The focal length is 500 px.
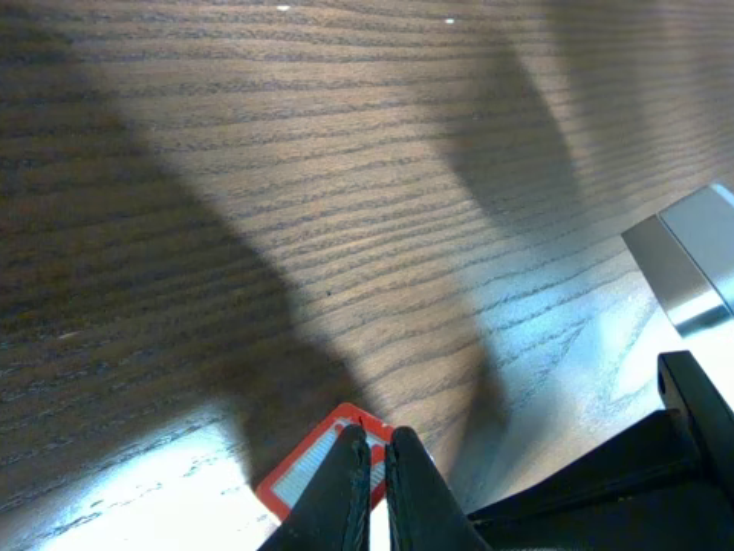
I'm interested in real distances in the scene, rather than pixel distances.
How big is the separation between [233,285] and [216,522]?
52mm

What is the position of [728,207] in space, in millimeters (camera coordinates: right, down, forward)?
(69, -13, 93)

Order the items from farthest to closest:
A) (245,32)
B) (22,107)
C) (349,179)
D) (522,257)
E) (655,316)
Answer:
(655,316)
(522,257)
(349,179)
(245,32)
(22,107)

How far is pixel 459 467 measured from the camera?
0.527ft

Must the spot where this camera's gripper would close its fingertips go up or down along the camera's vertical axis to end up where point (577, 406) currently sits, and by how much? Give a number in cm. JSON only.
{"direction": "down", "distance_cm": 2.2}

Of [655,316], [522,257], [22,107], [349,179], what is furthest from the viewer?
[655,316]

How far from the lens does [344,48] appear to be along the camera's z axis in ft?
0.369

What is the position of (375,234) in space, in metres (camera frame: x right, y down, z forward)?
(0.002, -0.010, 0.125)

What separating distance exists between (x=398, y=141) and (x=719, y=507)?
0.112m

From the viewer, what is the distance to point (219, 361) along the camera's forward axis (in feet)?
0.338

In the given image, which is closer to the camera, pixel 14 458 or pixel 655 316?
pixel 14 458

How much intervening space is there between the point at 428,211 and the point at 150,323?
0.076 meters

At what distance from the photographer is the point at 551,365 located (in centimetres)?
19.0

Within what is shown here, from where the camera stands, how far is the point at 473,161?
0.145 meters

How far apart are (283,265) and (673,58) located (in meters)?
0.223

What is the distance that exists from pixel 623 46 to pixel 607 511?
6.79 inches

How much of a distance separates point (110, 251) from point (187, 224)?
1.4 centimetres

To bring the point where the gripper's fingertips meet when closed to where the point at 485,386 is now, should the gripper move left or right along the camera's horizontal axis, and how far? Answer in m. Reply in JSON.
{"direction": "right", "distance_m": 0.038}

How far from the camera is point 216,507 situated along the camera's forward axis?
0.107 metres

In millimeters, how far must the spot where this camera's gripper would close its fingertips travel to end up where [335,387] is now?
30

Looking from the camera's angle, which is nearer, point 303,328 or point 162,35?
point 162,35

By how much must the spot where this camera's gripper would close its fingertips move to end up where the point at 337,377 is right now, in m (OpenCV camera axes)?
(-0.008, -0.009, 0.028)

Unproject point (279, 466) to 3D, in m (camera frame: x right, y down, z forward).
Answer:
(-0.020, 0.044, 0.115)

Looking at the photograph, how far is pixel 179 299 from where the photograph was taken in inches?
3.79

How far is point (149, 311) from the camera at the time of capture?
0.093 meters

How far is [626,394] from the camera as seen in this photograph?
0.782 feet

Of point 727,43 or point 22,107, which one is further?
point 727,43
